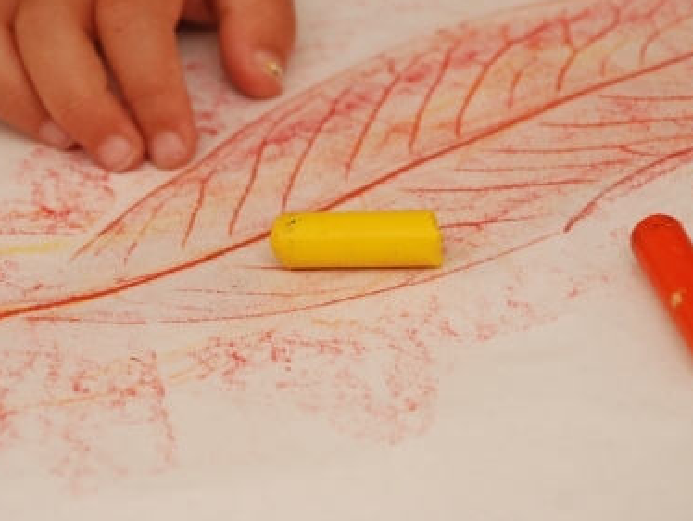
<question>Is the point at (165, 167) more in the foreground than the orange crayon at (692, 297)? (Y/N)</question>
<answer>N</answer>
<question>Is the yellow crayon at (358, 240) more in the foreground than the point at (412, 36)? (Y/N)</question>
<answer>Y</answer>
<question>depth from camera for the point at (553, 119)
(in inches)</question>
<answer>approx. 14.4 inches</answer>
